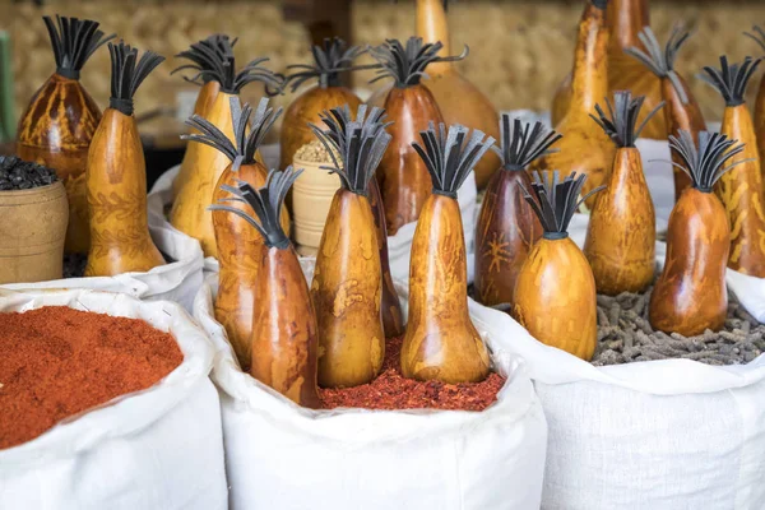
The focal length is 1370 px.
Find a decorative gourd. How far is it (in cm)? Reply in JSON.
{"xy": [349, 253], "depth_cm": 140.5}
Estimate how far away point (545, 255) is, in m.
1.464
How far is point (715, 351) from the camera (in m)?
1.537
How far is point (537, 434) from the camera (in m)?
1.364
